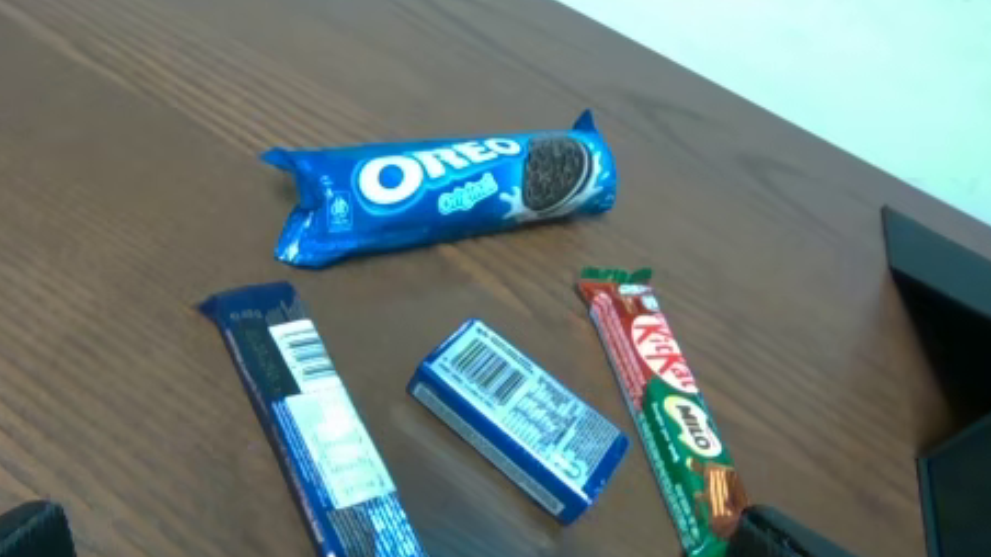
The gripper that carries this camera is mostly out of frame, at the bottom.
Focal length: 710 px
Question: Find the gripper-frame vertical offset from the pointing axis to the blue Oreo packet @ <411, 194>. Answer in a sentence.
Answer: In the gripper's frame, the vertical correction needed to align with the blue Oreo packet @ <411, 194> is 0.022 m down.

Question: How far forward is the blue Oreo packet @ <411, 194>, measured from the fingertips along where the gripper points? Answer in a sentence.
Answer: Ignoring sideways offset, the blue Oreo packet @ <411, 194> is ahead of the fingertips along the gripper's pointing direction by 0.217 m.

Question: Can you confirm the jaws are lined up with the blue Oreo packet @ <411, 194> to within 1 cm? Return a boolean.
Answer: False

